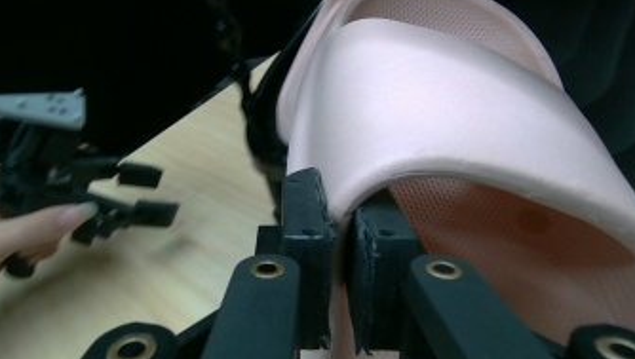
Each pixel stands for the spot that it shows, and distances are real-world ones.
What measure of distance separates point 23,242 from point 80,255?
0.100m

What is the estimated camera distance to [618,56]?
216 millimetres

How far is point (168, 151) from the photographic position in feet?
1.618

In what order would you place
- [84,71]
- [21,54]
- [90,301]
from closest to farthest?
[90,301]
[21,54]
[84,71]

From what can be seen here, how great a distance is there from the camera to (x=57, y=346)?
1.027ft

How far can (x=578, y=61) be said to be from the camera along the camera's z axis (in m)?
0.223

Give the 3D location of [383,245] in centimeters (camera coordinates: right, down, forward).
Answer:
(1.2, 1.2, 7.6)

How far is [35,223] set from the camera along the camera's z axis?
29.0 cm

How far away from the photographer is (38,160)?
0.978 feet

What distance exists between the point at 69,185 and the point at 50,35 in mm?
742

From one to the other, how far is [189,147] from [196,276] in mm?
201

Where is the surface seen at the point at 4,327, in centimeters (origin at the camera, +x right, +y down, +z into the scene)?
(-26.7, 12.7, 33.6)

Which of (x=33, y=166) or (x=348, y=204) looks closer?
(x=348, y=204)

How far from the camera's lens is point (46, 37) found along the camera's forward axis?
0.860 meters

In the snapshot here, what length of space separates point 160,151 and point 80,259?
0.538 ft

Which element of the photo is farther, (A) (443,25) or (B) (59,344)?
(B) (59,344)

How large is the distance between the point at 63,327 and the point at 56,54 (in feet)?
2.588

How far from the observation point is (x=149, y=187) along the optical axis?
1.312ft

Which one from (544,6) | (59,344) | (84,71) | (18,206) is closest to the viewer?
(544,6)

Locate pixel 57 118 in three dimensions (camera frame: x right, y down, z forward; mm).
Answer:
(-188, -44, 288)

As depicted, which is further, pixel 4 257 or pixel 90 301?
pixel 90 301

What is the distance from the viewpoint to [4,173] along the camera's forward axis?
0.931ft

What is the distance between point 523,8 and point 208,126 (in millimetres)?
384
